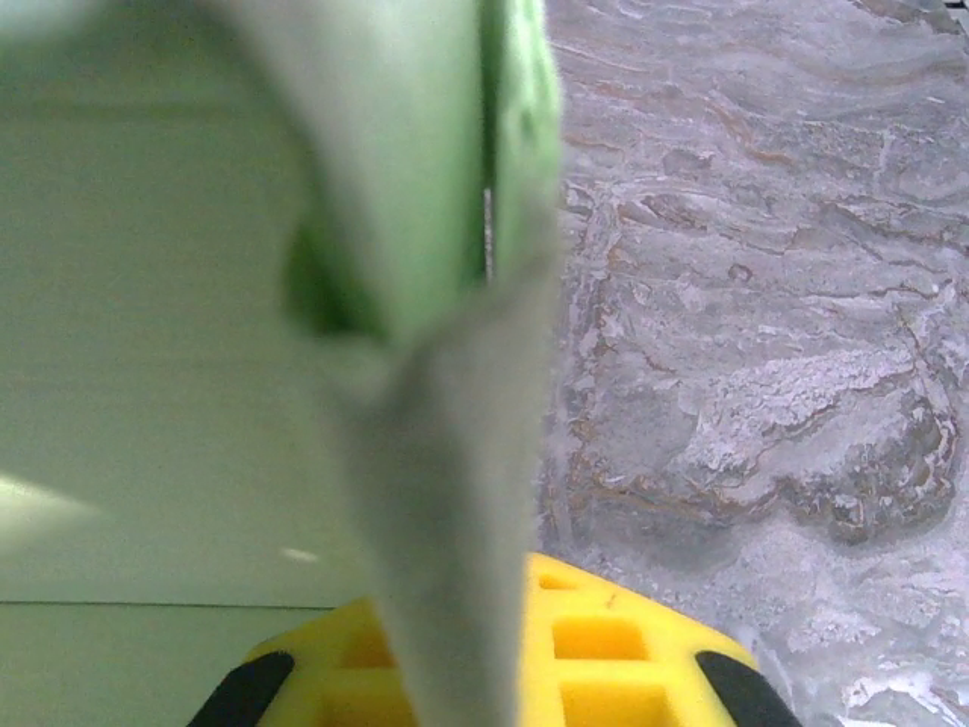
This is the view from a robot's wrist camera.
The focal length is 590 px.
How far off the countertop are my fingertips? The drop is 0.176 m.
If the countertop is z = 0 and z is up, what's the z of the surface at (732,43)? Its height is 0.000 m.
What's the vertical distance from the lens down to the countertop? It's 0.275 m up.
